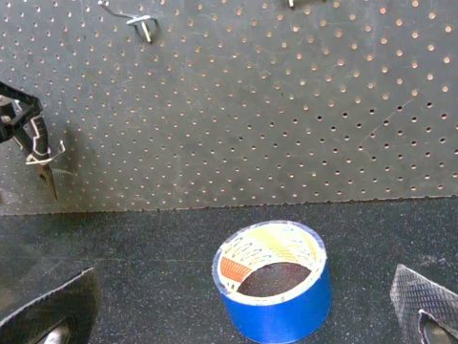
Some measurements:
<question>From the jaws, how far left or right is the tape roll?</question>
<answer>right: 2.1 centimeters</answer>
<question>Which way should I jog the tool to line it up with the pegboard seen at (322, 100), left or right?</question>
<answer>right</answer>
<question>Which vertical way does the arm shift, in its camera's picture, to aim straight at the tape roll?</question>
<answer>down</answer>
<question>How far ahead along the tool axis is the pegboard from the TCP?</question>
<answer>24.5 centimeters</answer>
<question>how far till the fingertips are even with the tape roll</question>
<answer>7.1 centimeters</answer>
